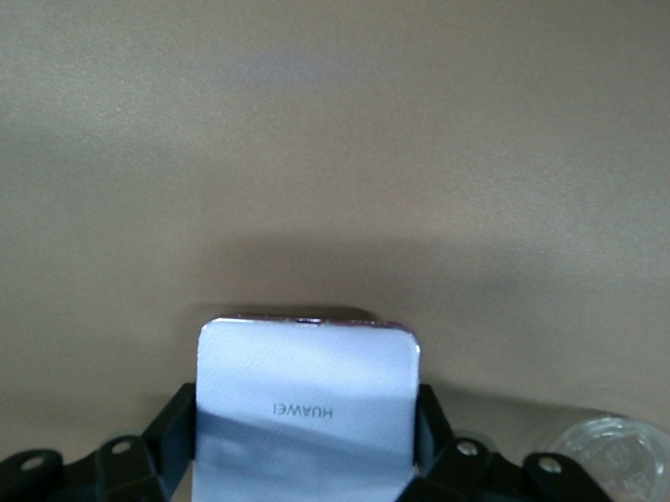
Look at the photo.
1. What's the range from the camera to point [567, 288]? Roughly is fine.
Estimated at 162 mm.
2. Depth estimate for point [611, 244], please. Roughly is fine.
Point [611, 244] sits about 161 mm away.
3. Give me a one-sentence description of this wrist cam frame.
A black two-jaw gripper is positioned around a white Huawei phone, seen from the back, over a plain beige-grey surface, with a clear glass-like object in the bottom right corner.
4. What is the depth value of point [147, 221]? Roughly is fine.
I'd say 145 mm.
5. How far is point [567, 288] away from the phone @ [305, 403]? Roughly is fine.
Straight line: 113 mm.
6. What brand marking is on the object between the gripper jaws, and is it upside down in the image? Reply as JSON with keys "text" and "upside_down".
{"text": "HUAWEI", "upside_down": true}
